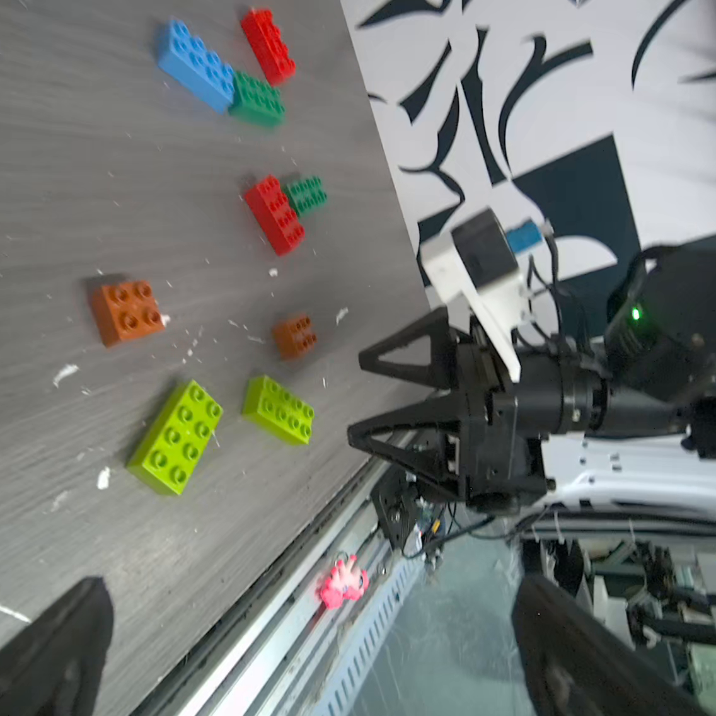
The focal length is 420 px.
Would turning the camera to the left make the orange-brown brick located at (123, 303) drift toward the edge of the frame?
A) no
B) yes
=> A
With y measured downward from the top of the image, whose center has the higher y number, the orange-brown brick located at (123, 303) or the blue brick located at (190, 64)?
A) the orange-brown brick
B) the blue brick
=> A
